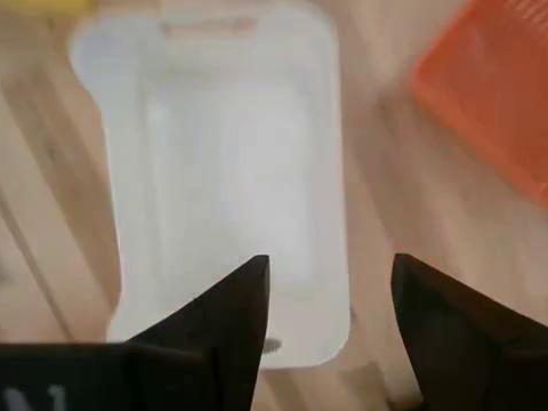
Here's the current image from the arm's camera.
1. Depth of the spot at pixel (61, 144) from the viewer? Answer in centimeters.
28.2
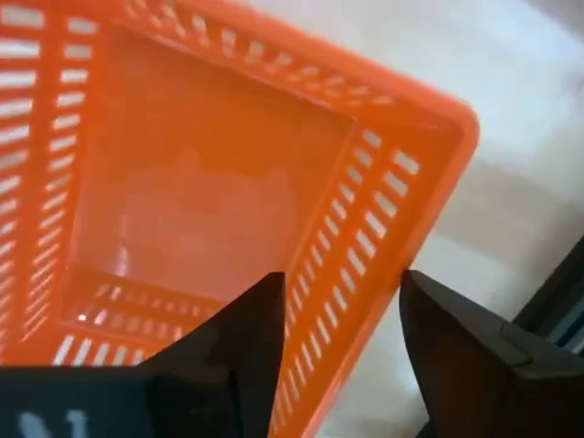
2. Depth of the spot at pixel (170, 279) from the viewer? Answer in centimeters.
18.2
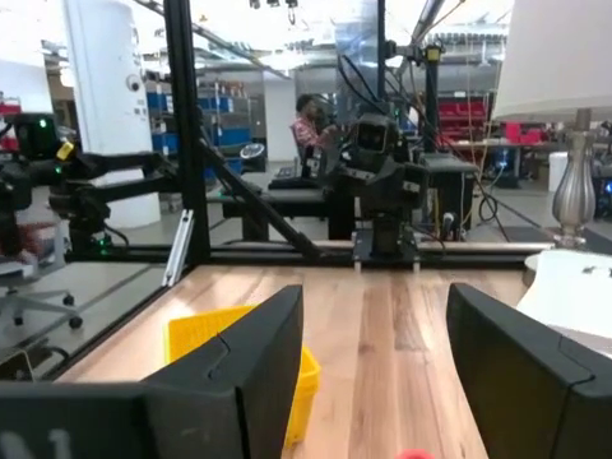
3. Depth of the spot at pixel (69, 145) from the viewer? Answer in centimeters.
83.4
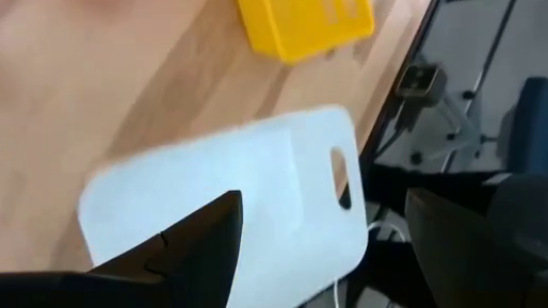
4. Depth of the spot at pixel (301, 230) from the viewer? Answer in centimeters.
37.1
